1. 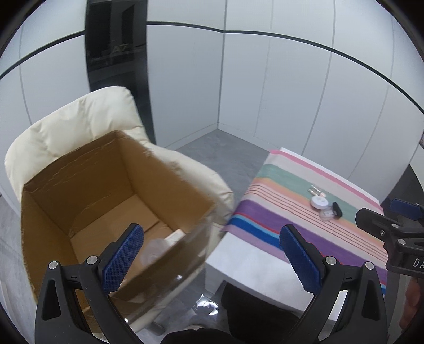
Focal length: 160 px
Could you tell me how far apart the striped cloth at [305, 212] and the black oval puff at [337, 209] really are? 11.2 centimeters
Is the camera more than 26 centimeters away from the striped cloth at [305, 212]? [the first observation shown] yes
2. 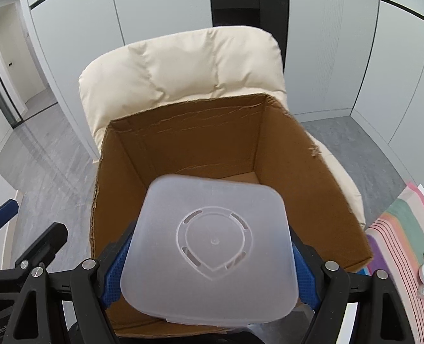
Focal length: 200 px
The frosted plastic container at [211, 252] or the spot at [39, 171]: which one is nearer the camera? The frosted plastic container at [211, 252], it seems.
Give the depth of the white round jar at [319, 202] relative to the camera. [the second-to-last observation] The depth is 37.8 centimeters.
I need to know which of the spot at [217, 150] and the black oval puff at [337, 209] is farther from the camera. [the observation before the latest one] The spot at [217, 150] is further away.
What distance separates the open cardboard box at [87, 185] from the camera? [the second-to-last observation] It's about 31.8 centimeters away.
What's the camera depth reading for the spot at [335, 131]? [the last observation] I'd estimate 116.6 centimeters.
